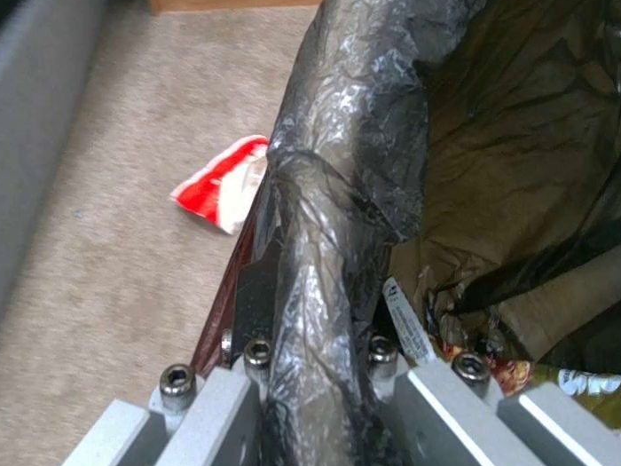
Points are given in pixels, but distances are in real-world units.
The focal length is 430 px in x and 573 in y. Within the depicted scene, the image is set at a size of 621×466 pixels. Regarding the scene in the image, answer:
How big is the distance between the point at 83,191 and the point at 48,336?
0.620 ft

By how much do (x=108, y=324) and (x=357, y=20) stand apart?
481mm

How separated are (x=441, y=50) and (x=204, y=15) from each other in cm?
82.8

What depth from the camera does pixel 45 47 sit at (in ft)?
1.827

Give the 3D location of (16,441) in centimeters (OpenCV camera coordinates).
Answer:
(-31.1, 16.6, 43.2)

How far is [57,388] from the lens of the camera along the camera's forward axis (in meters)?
0.466

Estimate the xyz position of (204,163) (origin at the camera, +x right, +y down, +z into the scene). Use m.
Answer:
(-0.168, -0.082, 0.672)

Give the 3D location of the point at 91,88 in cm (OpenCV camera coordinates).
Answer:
(-39.2, -19.4, 73.6)

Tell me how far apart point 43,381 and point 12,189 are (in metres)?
0.177

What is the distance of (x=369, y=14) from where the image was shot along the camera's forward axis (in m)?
0.134

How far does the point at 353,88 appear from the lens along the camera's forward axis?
0.126 m

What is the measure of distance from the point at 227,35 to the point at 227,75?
0.340 feet

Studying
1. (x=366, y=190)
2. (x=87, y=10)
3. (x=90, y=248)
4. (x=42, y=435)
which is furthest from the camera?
(x=87, y=10)

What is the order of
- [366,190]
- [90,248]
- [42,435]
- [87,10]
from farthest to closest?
[87,10]
[90,248]
[42,435]
[366,190]

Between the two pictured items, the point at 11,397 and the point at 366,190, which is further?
the point at 11,397

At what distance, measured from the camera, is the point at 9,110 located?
18.94 inches

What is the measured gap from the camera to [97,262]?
561 mm

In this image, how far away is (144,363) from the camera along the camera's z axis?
0.492m

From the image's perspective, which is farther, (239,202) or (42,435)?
(239,202)

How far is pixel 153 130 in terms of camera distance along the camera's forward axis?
27.36 inches

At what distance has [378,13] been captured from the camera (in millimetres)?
133

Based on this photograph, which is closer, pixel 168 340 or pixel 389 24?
pixel 389 24

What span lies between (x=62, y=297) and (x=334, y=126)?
52.8 cm
